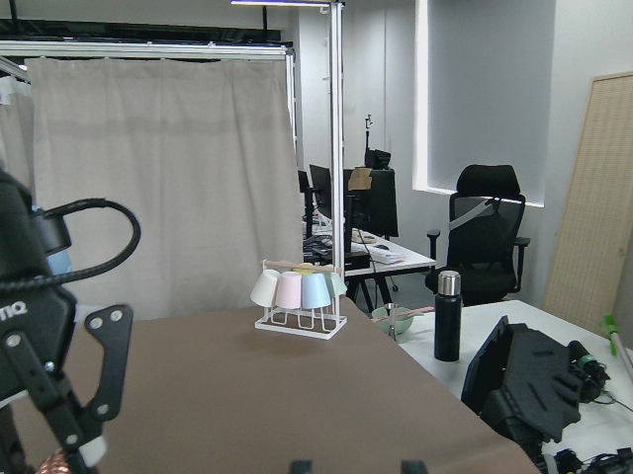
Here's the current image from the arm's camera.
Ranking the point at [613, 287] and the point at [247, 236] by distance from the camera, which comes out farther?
The point at [613, 287] is the more distant one.
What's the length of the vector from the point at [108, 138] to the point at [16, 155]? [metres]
That's roughly 0.36 meters.
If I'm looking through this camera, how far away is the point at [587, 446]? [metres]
Somewhere near 0.89 meters.
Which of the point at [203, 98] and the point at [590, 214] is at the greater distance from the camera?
The point at [590, 214] is further.
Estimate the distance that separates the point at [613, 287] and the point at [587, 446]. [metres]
Around 1.80 meters, point to point.
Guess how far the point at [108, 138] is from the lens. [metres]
The depth is 1.79 meters.
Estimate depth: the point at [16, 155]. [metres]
Its depth is about 1.77 meters.
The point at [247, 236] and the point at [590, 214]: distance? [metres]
My estimate is 1.88 meters.
